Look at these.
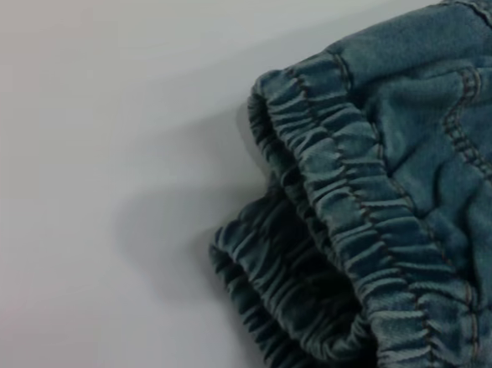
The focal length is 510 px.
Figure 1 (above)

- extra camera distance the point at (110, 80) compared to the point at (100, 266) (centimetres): 3.9
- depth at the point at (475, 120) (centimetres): 22.3
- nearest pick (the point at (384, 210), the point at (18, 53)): point at (384, 210)
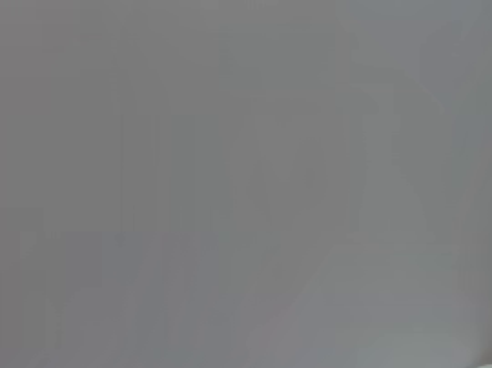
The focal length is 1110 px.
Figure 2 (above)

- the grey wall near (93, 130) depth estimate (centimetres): 45.9
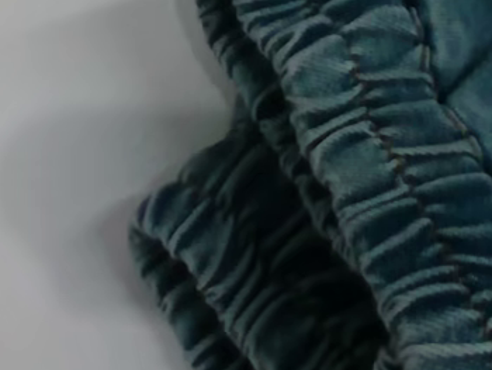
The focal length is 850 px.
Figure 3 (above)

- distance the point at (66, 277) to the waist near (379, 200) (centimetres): 8.3
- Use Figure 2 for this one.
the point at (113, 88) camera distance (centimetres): 46.2
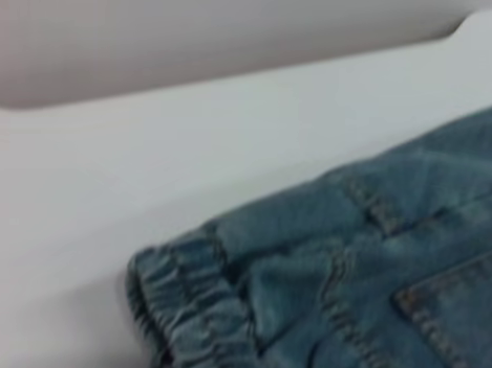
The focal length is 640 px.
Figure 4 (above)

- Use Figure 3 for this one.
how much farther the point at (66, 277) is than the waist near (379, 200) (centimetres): 3.8
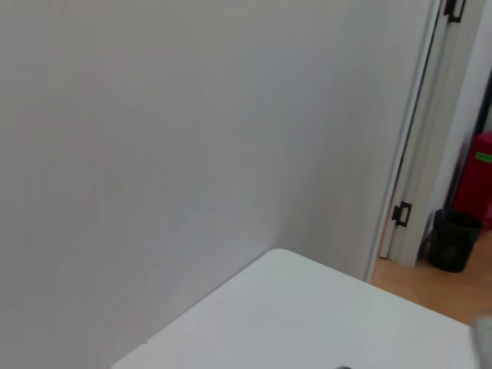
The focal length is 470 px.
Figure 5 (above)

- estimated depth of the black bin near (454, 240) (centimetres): 222.2
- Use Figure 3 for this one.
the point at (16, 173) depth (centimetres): 21.8
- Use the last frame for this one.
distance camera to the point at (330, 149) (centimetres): 89.3
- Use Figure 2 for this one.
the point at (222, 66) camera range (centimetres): 51.2
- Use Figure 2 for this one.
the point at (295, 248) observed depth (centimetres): 60.3
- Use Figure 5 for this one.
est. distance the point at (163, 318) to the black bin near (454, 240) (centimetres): 196.8
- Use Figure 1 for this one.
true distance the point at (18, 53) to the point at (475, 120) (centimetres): 22.1
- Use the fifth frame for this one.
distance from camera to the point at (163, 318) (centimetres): 59.1
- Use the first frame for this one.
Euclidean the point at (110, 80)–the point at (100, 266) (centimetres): 9.5
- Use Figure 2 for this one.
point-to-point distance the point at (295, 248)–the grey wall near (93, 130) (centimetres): 18.0
